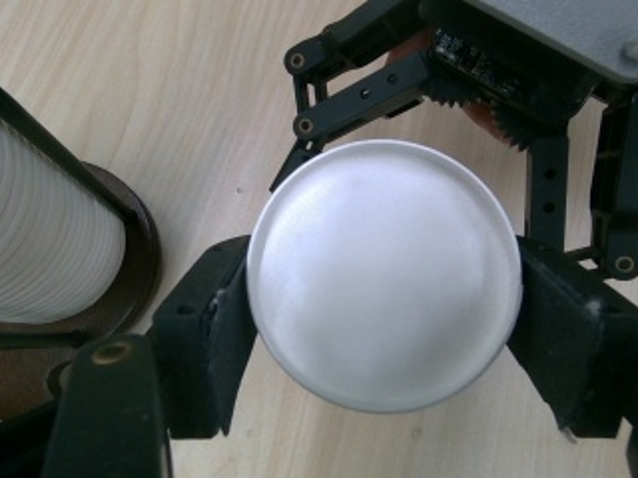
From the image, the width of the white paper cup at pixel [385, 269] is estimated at 55 mm.
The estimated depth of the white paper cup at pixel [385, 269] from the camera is 87 mm.
